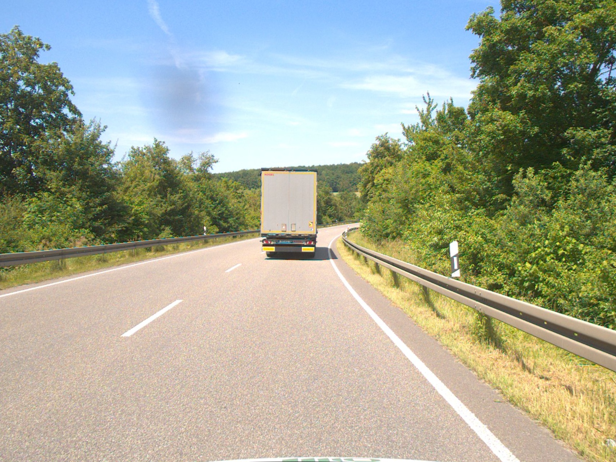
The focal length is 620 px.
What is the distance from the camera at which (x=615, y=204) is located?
47.4 ft

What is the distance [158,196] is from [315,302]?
102 feet

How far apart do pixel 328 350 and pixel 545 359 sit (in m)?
2.82

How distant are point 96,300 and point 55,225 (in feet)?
55.2

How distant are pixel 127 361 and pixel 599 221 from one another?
466 inches

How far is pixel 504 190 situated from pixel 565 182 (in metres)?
1.83

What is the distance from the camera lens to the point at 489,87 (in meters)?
21.4

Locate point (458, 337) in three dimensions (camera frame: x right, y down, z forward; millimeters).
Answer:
(2045, 1383, 8506)

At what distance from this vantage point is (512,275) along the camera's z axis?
15.0 m

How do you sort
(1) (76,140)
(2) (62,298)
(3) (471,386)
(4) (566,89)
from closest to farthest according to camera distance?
(3) (471,386)
(2) (62,298)
(4) (566,89)
(1) (76,140)

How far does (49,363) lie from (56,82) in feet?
93.7

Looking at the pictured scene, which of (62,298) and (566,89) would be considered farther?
(566,89)

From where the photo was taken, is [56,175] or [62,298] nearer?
[62,298]

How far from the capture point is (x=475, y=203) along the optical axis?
20827mm

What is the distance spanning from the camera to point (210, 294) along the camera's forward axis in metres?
14.0

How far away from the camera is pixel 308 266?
23669mm

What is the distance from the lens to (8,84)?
3278 centimetres

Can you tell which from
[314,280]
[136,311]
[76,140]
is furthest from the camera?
[76,140]

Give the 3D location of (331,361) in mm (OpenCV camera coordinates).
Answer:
(272, 1424, 7133)

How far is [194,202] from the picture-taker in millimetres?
48534

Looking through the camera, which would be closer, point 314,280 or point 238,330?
point 238,330

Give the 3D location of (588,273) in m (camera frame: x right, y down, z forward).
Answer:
(5.01, 0.71, 11.19)

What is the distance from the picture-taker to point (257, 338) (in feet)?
27.8
